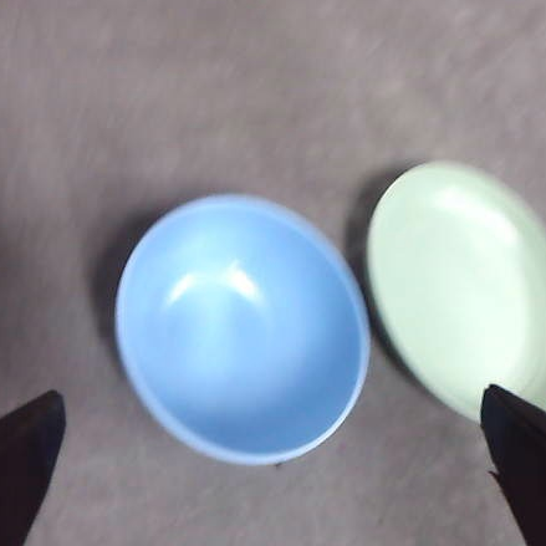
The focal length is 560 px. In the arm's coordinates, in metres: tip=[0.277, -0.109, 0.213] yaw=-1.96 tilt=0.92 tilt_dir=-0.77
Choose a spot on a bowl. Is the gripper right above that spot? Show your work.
Bowl: at (243, 322)
Where the gripper would land: (111, 491)
Offset right in the picture ≈ 0.062 m
Offset up in the picture ≈ 0.094 m
Picture right, in the arm's axes = (cos(yaw), sin(yaw)) = (cos(-1.96), sin(-1.96)) = (-0.379, -0.925)
Picture up, in the arm's axes = (-sin(yaw), cos(yaw)) = (0.925, -0.379)
Move = offset right * picture right + offset up * picture up = 0.062 * (-0.379, -0.925) + 0.094 * (0.925, -0.379) = (0.063, -0.093) m
Goal = tip + move = (0.277, -0.109) + (0.063, -0.093) = (0.340, -0.202) m
Distance to move = sqrt(0.063^2 + (-0.093)^2) = 0.112 m
Lined up (within 0.02 m)? 0.112 >= 0.02, so no
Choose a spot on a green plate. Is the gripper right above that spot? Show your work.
Green plate: at (474, 291)
Where the gripper would land: (111, 491)
Offset right in the picture ≈ 0.256 m
Offset up in the picture ≈ 0.151 m
Picture right, in the arm's axes = (cos(yaw), sin(yaw)) = (cos(-1.96), sin(-1.96)) = (-0.379, -0.925)
Picture up, in the arm's axes = (-sin(yaw), cos(yaw)) = (0.925, -0.379)
Move = offset right * picture right + offset up * picture up = 0.256 * (-0.379, -0.925) + 0.151 * (0.925, -0.379) = (0.043, -0.294) m
Goal = tip + move = (0.277, -0.109) + (0.043, -0.294) = (0.320, -0.403) m
Distance to move = sqrt(0.043^2 + (-0.294)^2) = 0.297 m
Lined up (within 0.02 m)? 0.297 >= 0.02, so no
